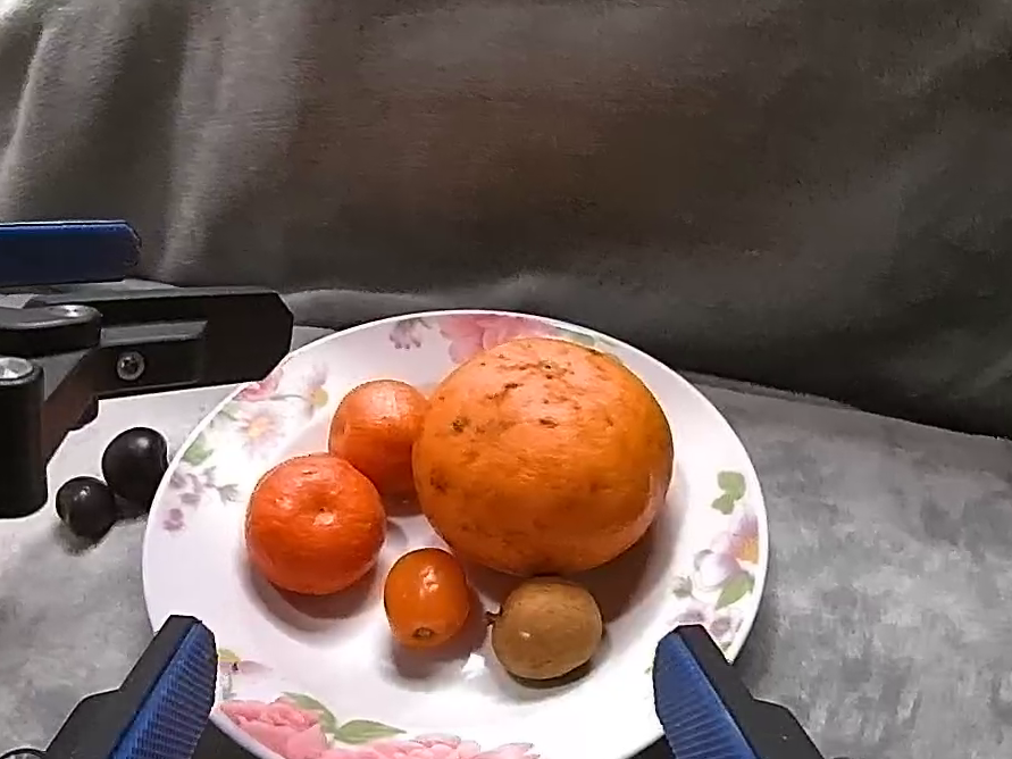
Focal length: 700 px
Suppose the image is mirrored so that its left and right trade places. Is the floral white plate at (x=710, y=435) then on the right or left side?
Left.
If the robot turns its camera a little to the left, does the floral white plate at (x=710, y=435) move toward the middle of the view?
No.
